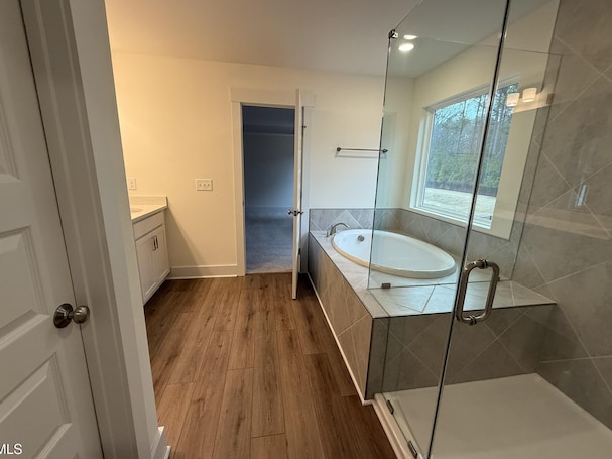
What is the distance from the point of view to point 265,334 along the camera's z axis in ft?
6.84

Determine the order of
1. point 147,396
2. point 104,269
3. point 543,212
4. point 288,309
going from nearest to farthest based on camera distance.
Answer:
1. point 104,269
2. point 147,396
3. point 543,212
4. point 288,309

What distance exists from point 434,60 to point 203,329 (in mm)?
3121

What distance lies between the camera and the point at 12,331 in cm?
63

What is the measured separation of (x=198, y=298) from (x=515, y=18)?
3.38m

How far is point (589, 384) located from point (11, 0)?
2.84m

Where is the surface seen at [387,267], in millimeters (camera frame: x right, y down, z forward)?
(610, 285, 1908)

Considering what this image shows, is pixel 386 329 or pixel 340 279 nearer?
pixel 386 329

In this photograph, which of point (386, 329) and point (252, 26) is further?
point (252, 26)

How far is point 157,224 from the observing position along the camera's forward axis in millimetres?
2668

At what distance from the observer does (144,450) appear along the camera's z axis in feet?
3.26

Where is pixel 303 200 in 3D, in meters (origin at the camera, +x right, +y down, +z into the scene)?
(-0.02, -0.35, 3.04)

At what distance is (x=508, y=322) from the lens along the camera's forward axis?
158 centimetres

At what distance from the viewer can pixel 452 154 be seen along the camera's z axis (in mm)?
2289

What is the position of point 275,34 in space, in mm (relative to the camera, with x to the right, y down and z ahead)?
(-246, -1593, 2098)

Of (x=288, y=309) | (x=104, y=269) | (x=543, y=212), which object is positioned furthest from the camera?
(x=288, y=309)

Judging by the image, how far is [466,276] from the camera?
1131 millimetres

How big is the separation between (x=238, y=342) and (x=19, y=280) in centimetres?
155

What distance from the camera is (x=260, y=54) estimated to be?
2.46m

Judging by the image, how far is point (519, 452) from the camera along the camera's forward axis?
4.11ft

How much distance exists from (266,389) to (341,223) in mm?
1955

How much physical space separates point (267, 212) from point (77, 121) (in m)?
6.88

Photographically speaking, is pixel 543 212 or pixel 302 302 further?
pixel 302 302
